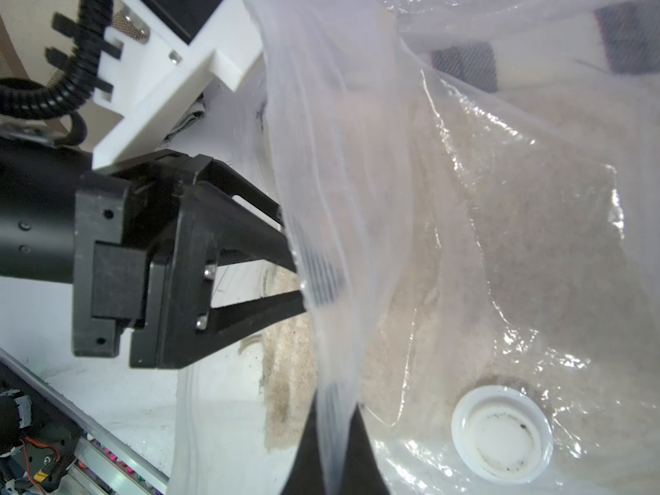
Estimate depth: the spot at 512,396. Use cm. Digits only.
19.5

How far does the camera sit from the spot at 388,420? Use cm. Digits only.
22.8

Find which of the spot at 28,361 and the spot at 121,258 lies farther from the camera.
spot at 28,361

